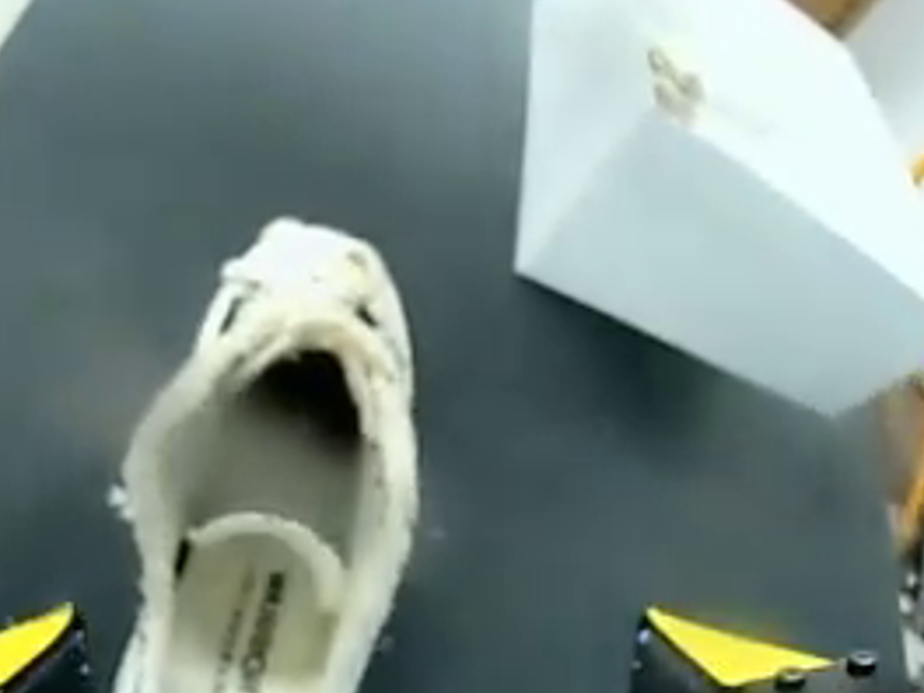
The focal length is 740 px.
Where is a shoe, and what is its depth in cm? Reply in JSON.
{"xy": [271, 323], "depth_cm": 26.5}
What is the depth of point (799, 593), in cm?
40.1
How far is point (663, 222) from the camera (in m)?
0.385
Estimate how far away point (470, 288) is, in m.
0.422
